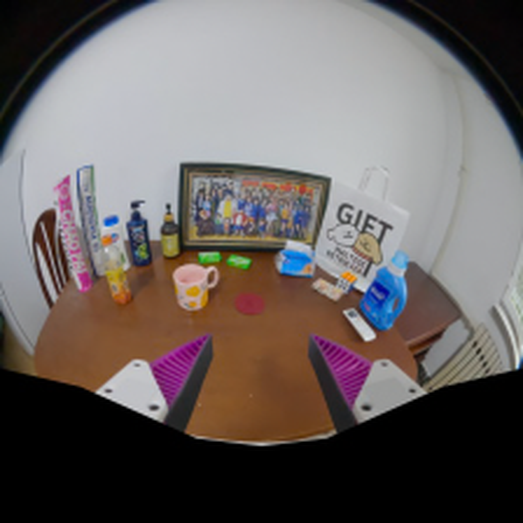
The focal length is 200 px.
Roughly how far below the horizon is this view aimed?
31°

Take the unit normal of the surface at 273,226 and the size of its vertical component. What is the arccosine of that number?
81°

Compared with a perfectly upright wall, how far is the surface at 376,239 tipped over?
3°

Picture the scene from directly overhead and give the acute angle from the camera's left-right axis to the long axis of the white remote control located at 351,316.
73°

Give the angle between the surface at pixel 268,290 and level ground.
0°

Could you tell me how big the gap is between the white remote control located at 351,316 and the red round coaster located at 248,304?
258mm

